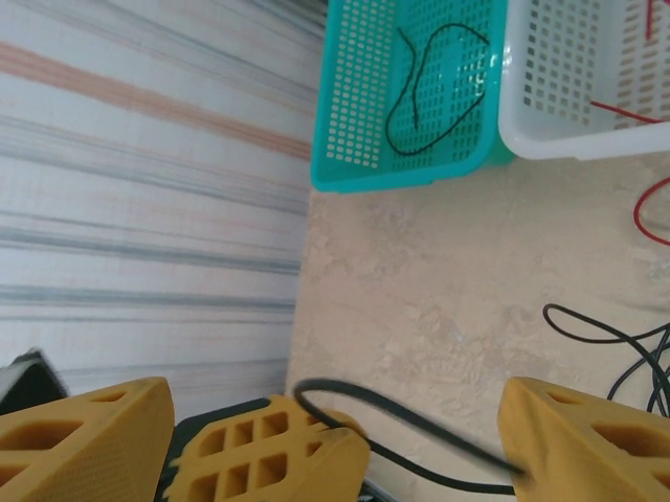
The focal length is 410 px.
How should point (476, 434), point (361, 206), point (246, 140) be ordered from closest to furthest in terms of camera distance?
1. point (476, 434)
2. point (361, 206)
3. point (246, 140)

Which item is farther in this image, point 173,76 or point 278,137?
point 278,137

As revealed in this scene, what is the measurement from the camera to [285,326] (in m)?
0.794

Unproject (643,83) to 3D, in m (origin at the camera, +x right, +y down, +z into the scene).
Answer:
(0.258, -0.137, 0.340)

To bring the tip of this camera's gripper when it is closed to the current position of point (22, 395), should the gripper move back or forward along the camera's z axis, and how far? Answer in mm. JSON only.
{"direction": "forward", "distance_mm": 28}

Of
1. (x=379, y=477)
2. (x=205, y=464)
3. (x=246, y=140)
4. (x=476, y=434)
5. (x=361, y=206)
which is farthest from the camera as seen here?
(x=246, y=140)

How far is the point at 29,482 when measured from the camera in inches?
2.19

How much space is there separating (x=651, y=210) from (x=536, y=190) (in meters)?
0.099

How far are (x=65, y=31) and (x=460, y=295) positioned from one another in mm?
616

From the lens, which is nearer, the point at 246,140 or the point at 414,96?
the point at 414,96

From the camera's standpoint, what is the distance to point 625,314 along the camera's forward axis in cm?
33.8

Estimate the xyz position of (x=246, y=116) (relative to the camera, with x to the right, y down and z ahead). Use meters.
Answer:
(-0.150, -0.231, 0.719)

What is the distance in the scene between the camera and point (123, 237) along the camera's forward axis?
612 mm

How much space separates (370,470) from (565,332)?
32.0cm

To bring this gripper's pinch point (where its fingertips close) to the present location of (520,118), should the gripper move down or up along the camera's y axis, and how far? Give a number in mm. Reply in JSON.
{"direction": "up", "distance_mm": 137}

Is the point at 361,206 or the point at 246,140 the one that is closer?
the point at 361,206

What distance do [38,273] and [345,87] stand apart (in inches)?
19.10

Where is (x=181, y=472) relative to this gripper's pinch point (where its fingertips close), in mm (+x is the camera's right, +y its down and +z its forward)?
(-52, 42, 45)

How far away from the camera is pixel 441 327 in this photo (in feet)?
1.575

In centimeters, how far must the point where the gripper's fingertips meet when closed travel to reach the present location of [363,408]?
50.9

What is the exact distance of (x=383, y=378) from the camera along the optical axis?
542mm

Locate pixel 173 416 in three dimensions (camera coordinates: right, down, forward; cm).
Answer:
(-3.8, 4.0, 9.7)

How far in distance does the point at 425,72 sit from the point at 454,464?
1.561 ft

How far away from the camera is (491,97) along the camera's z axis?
0.340 metres

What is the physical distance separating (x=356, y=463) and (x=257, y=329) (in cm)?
64.3

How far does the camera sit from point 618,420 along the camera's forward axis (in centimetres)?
7.2

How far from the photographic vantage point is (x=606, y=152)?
0.878ft
